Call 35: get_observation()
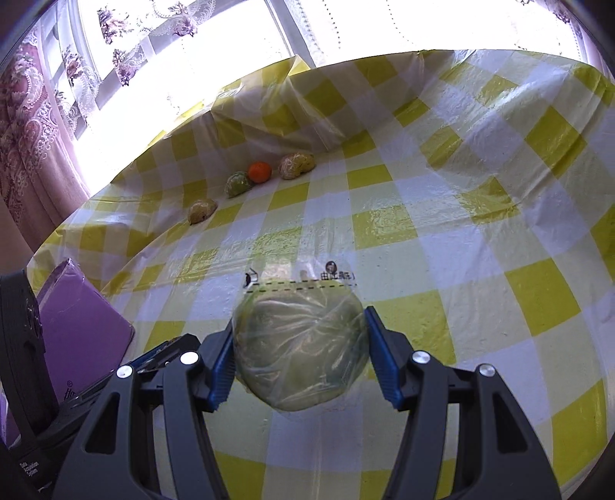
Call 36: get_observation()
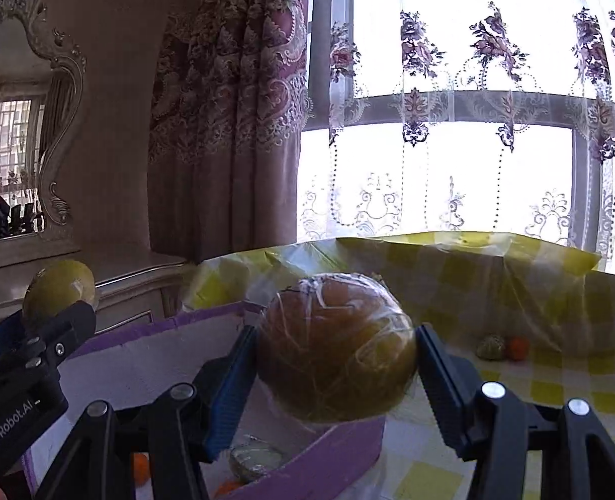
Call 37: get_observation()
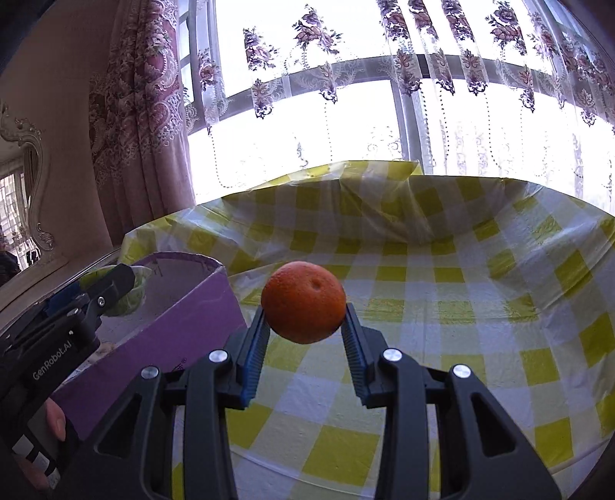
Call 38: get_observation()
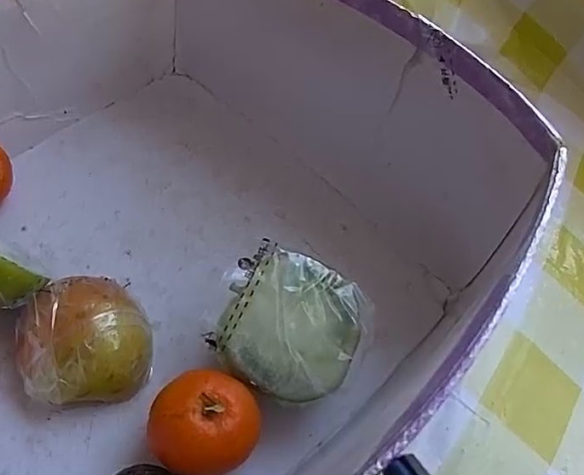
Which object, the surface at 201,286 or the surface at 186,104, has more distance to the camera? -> My answer is the surface at 186,104.
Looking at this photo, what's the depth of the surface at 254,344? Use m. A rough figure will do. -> The camera is 0.21 m from the surface at 254,344.
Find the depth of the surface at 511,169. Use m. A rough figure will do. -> Close to 0.22 m.
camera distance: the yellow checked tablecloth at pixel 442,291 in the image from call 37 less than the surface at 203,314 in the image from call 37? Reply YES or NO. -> NO
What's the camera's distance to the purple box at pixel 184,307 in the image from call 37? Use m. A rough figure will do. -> About 0.23 m from the camera.
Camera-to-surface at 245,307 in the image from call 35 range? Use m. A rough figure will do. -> About 0.09 m.
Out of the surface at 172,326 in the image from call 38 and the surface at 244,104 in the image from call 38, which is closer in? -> The surface at 172,326 in the image from call 38 is closer to the camera.
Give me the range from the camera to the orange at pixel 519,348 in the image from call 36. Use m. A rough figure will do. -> The camera is 0.42 m from the orange at pixel 519,348 in the image from call 36.
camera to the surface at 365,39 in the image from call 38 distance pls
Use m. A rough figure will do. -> Roughly 0.25 m.
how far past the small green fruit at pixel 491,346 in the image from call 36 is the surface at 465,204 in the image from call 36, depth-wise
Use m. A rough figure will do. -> Approximately 0.12 m.
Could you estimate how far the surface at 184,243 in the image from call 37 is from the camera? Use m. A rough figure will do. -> 0.47 m from the camera.
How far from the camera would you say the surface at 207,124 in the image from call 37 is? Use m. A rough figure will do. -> It's 0.64 m away.
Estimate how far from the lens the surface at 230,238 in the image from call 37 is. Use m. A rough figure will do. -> Maybe 0.54 m.
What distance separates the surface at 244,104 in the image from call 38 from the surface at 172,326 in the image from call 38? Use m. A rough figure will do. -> I get 0.16 m.
